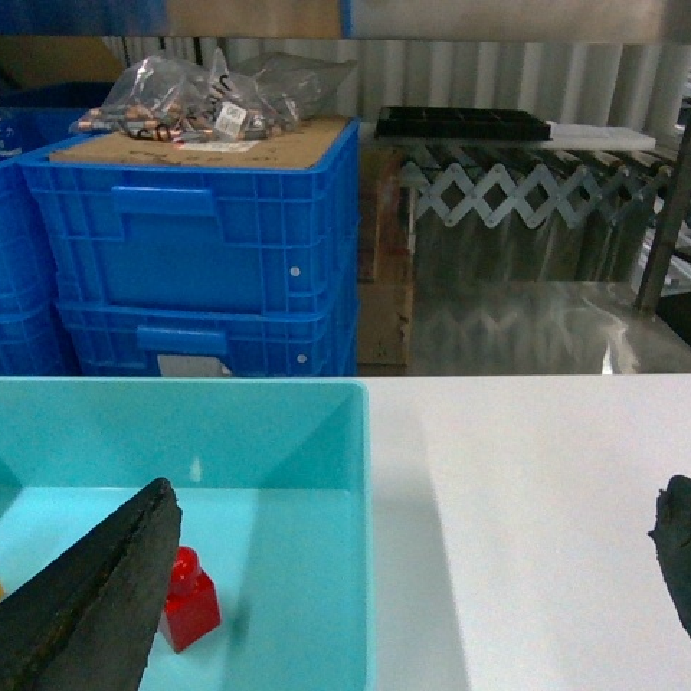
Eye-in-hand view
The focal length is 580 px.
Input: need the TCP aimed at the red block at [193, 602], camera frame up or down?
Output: Down
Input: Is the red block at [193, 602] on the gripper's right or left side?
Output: Left
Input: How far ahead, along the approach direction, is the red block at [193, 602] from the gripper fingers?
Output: 14.2 cm
